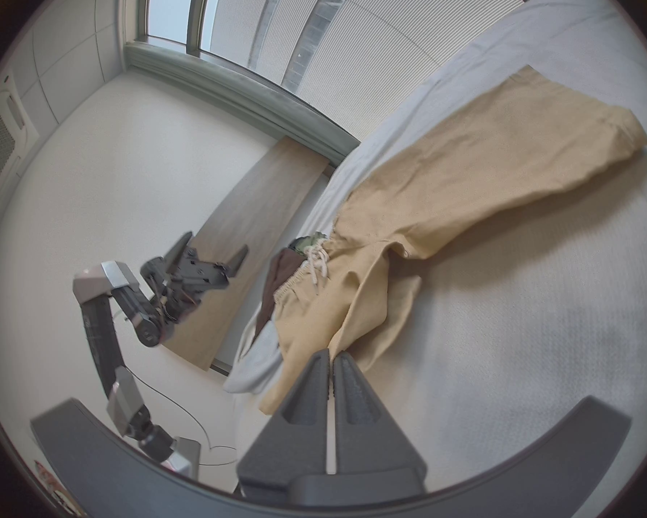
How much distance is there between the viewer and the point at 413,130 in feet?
1.157

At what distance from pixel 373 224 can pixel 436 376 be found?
0.196m

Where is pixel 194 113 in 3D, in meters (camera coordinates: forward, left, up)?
(1.029, 1.006, 1.102)

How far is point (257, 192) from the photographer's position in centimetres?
105.1

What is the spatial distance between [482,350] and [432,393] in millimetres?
41

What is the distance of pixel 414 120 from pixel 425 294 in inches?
18.58

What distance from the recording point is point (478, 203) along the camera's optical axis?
119 mm

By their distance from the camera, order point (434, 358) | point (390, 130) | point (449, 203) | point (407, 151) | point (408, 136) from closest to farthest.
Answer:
point (434, 358) → point (449, 203) → point (407, 151) → point (408, 136) → point (390, 130)

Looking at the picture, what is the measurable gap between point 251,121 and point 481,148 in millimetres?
1563

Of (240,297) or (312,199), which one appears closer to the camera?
(240,297)

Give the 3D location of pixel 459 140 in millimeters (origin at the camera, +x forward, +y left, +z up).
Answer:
(172, -167, 145)

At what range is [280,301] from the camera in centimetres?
40.5

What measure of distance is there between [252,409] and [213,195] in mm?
1098

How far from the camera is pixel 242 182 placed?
1034mm

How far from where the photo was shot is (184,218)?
906mm

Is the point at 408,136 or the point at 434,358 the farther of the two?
the point at 408,136

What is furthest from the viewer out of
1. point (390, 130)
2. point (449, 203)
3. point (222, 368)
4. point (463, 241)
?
point (222, 368)

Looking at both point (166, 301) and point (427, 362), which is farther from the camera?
point (166, 301)

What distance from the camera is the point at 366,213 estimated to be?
0.279 m

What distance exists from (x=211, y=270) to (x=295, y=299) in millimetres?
169

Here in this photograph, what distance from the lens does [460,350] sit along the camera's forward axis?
0.093 m

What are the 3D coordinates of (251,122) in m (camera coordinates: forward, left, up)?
(1.179, 0.555, 1.028)

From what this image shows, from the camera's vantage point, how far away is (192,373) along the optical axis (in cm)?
75.5
